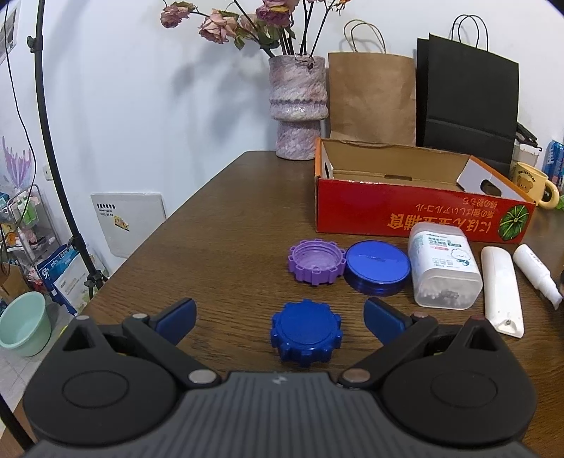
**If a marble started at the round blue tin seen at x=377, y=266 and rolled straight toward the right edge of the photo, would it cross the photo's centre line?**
No

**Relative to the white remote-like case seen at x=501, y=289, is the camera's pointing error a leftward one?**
Yes

